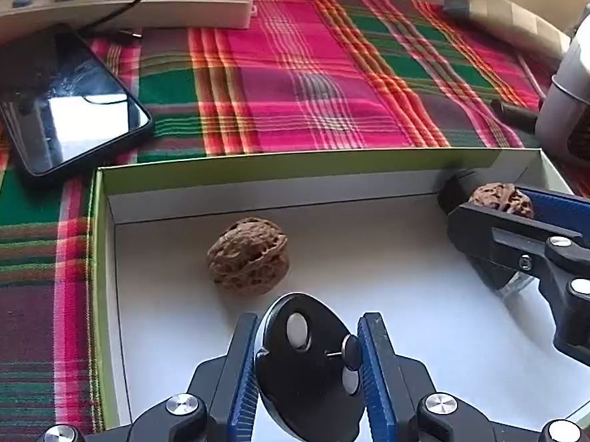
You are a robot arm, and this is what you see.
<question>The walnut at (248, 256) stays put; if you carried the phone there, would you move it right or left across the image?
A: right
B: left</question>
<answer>A</answer>
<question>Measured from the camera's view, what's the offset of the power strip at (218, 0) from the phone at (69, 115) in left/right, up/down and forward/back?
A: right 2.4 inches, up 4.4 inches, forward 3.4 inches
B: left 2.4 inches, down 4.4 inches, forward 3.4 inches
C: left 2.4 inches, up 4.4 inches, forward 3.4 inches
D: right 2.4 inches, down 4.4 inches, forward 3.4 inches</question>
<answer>A</answer>
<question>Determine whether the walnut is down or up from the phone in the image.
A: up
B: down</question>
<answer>B</answer>
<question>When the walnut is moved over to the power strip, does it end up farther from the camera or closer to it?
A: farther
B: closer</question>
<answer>A</answer>
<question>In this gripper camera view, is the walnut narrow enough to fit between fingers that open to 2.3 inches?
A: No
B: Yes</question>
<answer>B</answer>
